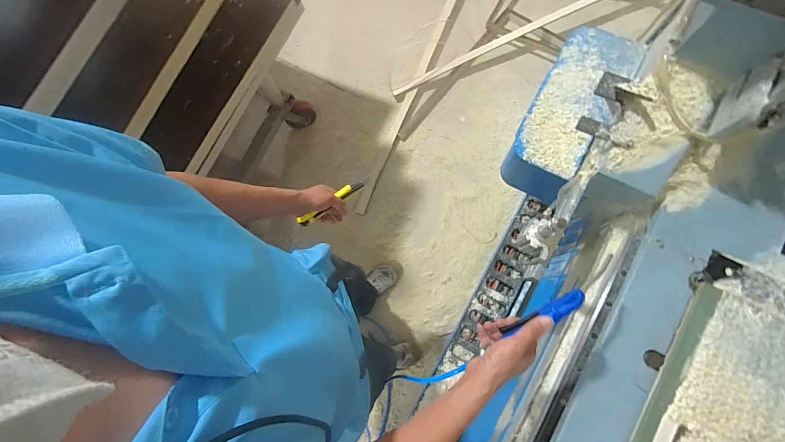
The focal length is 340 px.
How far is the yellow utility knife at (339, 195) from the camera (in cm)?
77.6
